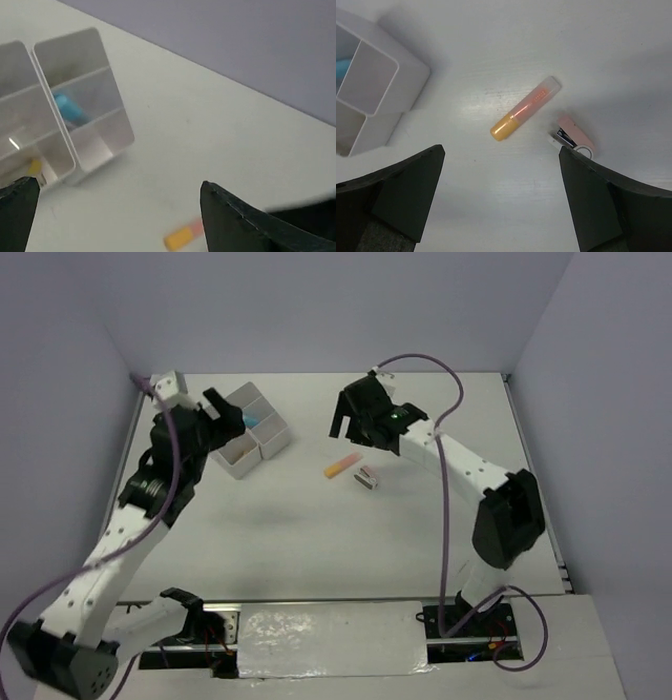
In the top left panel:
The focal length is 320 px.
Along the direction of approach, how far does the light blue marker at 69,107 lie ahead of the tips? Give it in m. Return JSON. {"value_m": 0.204}
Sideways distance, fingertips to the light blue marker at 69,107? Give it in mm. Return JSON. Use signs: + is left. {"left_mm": 69}
